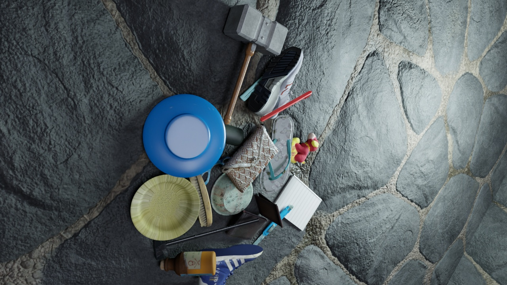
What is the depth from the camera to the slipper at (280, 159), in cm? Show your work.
Edge pixels: (287, 115), (269, 193)
True span across the line of sight ≈ 26.3 cm
Apparent span = √((287 − 269)² + (193 − 115)²) = 80 px
Focal length ≈ 360 px
Distance = focal length × true span / apparent span = 360 × 26.3 / 80 = 118.3 cm
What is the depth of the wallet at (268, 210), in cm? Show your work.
Edge pixels: (254, 194), (282, 227)
True span across the line of sight ≈ 14.1 cm
Apparent span = √((282 − 254)² + (227 − 194)²) = 43 px
Distance = focal length × true span / apparent span = 360 × 14.1 / 43 = 118.0 cm
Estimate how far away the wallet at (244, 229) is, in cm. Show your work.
Edge pixels: (232, 218), (262, 229)
True span across the line of sight ≈ 10.3 cm
Apparent span = √((262 − 232)² + (229 − 218)²) = 32 px
Distance = focal length × true span / apparent span = 360 × 10.3 / 32 = 115.9 cm
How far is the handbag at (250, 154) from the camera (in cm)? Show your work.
Edge pixels: (269, 136), (231, 181)
True span across the line of sight ≈ 17.6 cm
Apparent span = √((269 − 231)² + (181 − 136)²) = 59 px
Distance = focal length × true span / apparent span = 360 × 17.6 / 59 = 107.4 cm
